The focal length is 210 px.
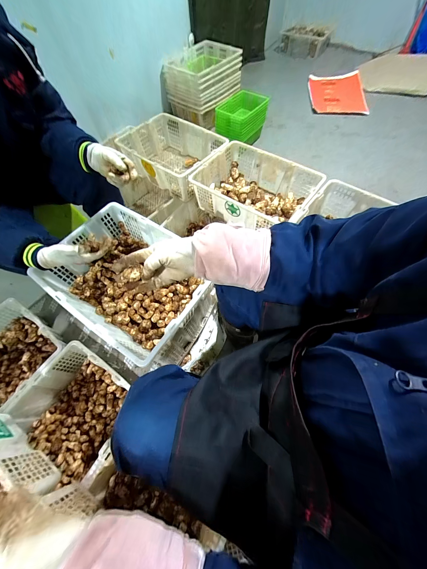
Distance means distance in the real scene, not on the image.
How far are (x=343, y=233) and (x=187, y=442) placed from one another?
38.2 centimetres

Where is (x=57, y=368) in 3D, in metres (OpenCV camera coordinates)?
(-0.563, 0.302, 0.739)

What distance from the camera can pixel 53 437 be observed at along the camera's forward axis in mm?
723

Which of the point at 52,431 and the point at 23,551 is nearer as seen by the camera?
the point at 23,551

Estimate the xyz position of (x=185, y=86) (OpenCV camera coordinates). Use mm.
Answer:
(-203, -1455, 1508)

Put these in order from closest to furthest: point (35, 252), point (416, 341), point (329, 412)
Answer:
1. point (416, 341)
2. point (329, 412)
3. point (35, 252)

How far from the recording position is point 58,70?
106.7 cm

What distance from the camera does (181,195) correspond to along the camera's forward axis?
1.041 m

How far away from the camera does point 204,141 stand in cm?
113.2

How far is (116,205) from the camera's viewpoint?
716mm

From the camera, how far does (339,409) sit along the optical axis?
15.9 cm

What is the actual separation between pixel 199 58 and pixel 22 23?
130.9cm

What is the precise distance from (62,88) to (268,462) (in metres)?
1.837

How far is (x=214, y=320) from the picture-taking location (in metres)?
0.919

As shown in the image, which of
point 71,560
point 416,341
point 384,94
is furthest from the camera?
point 384,94

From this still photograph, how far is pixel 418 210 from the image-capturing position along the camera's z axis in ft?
0.699

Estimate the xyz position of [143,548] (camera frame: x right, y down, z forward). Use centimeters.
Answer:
(-7.3, 27.3, 21.2)

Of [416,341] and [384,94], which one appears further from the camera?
[384,94]

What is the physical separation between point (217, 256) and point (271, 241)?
94 mm

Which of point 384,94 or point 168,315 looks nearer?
point 168,315

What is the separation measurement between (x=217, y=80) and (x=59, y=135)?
1502 mm

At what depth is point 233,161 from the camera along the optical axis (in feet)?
3.441

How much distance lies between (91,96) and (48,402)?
1.618 m
